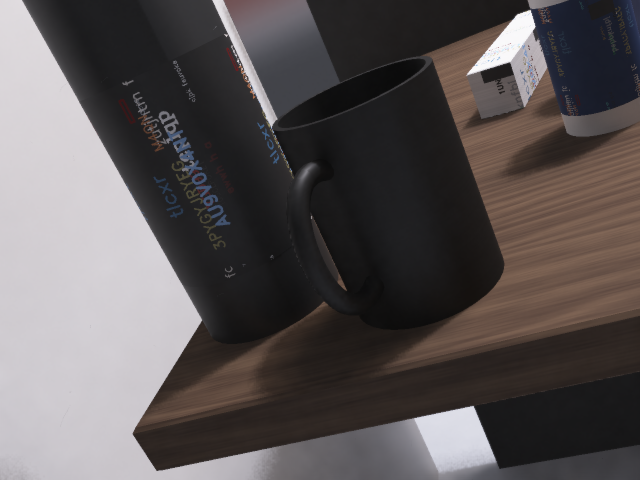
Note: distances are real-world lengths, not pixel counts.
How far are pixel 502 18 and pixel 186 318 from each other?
613 millimetres

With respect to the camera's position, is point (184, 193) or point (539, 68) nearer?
point (184, 193)

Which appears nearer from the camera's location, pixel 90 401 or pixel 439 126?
pixel 439 126

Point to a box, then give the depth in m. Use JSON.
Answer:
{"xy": [508, 69], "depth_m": 0.537}

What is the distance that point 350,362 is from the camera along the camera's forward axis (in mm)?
313

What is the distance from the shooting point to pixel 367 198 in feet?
0.955

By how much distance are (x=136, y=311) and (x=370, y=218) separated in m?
0.361

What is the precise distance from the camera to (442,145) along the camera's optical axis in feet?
0.964

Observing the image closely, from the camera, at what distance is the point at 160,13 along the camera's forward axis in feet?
1.034

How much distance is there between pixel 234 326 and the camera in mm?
373

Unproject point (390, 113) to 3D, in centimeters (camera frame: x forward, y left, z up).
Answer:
(27.8, -3.0, 5.3)

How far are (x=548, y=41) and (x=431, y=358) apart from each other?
0.802 ft

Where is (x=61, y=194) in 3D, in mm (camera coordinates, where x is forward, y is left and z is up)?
(548, 214, 38)

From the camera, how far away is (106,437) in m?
0.514

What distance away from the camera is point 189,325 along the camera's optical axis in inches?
26.24

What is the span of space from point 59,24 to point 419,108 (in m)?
0.176

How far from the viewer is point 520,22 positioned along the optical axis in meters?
0.659

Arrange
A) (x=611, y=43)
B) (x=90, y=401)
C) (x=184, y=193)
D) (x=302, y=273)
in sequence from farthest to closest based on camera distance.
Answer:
(x=90, y=401) > (x=611, y=43) > (x=302, y=273) > (x=184, y=193)
